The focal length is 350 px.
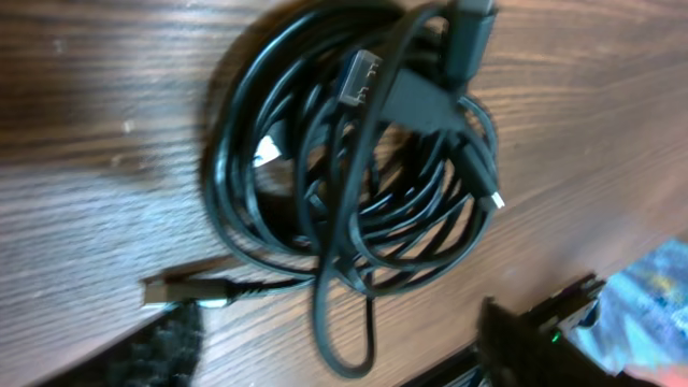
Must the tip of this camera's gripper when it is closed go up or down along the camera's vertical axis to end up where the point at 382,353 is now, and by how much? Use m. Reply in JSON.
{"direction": "down", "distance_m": 0.087}

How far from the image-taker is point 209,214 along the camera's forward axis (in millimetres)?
119

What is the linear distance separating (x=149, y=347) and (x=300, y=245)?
0.067 m

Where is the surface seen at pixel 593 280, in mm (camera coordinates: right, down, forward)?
(337, 117, 468)

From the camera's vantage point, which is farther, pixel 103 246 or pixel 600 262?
pixel 600 262

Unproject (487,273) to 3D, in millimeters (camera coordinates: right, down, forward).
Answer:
(116, 65, 284)

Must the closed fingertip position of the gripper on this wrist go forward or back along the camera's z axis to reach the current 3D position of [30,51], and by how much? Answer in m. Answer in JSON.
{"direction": "back", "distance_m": 0.018}

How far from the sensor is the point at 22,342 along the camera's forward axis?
114 mm

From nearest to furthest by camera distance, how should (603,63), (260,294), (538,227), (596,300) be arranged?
(260,294)
(603,63)
(538,227)
(596,300)

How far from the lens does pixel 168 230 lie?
0.118m

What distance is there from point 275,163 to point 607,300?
41.72 inches

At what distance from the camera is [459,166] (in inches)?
5.15

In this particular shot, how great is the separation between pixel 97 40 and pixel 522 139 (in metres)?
0.199

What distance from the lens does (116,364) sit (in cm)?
6.4

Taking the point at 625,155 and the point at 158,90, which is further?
the point at 625,155

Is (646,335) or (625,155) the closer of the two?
(625,155)

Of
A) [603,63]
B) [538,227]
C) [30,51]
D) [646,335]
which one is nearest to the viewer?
[30,51]

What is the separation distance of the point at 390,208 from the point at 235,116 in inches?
2.83

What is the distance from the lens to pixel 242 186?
0.359 feet

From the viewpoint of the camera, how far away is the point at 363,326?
226 mm

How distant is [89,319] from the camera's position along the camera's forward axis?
12.2cm

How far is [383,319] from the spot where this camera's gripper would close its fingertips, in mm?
150

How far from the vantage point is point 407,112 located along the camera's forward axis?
0.096 meters

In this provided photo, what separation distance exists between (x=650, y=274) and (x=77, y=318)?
1.041m

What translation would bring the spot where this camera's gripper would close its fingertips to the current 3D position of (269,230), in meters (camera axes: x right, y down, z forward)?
(-0.026, -0.021, 0.027)

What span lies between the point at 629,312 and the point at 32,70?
1.121 meters

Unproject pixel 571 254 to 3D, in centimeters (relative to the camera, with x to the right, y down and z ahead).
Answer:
(24.4, 6.5, 37.4)
